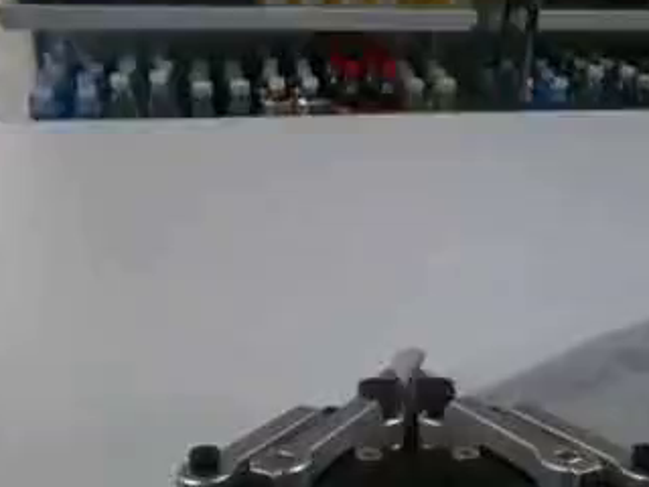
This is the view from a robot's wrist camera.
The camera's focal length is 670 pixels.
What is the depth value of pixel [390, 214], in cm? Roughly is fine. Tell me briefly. Its depth is about 45cm.
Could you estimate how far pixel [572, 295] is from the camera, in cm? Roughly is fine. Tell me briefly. About 37cm from the camera.
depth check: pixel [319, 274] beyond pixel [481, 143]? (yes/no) no
